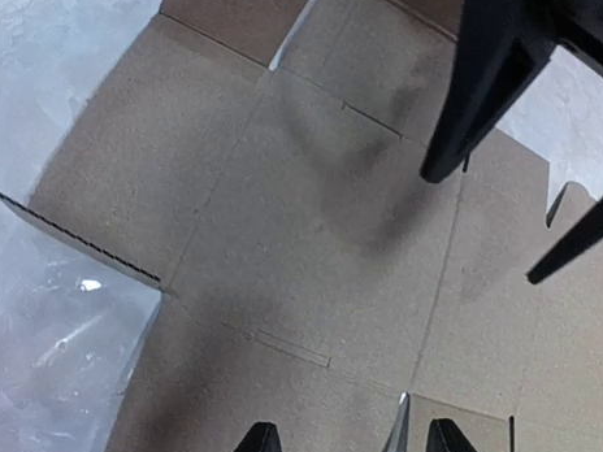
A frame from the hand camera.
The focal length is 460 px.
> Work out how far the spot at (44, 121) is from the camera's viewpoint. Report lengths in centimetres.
It's 15.5 centimetres away.
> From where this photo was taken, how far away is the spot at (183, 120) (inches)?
I'd estimate 6.9 inches.
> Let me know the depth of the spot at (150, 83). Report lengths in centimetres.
17.3 centimetres, roughly.
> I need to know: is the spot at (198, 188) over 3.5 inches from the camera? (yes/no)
Yes.
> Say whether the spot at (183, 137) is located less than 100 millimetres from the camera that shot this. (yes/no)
No.
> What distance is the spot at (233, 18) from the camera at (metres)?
0.175 metres, roughly.
